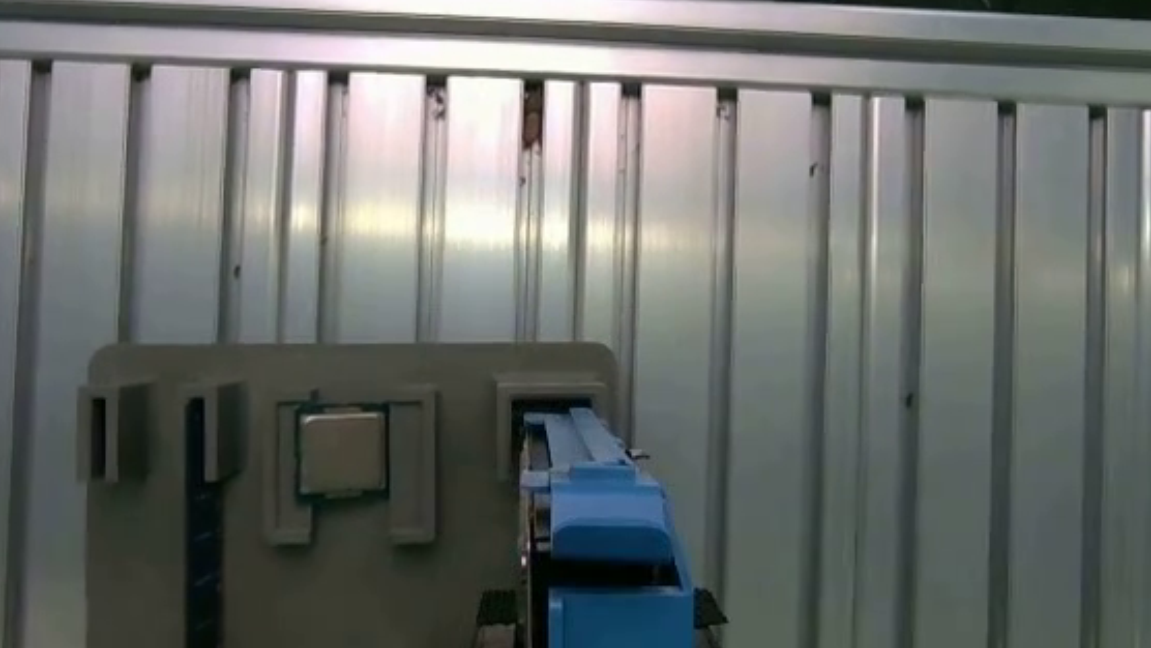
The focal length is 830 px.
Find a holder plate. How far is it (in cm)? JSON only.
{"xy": [162, 601], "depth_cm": 31.5}
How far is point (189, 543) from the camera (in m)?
0.29
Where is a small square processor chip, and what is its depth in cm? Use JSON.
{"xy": [342, 450], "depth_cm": 31.3}
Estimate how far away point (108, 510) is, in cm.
31.6
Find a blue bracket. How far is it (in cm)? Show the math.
Location: (605, 601)
Endpoints: (549, 600), (693, 587)
Size in the image = sqrt((693 - 549)^2 + (600 - 587)^2) = 145 px
Actual size ≈ 2.1 cm
Distance = focal length * actual size / size in the image = 830 * 2.1 / 145 = 12.0 cm
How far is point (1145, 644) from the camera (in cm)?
33.9
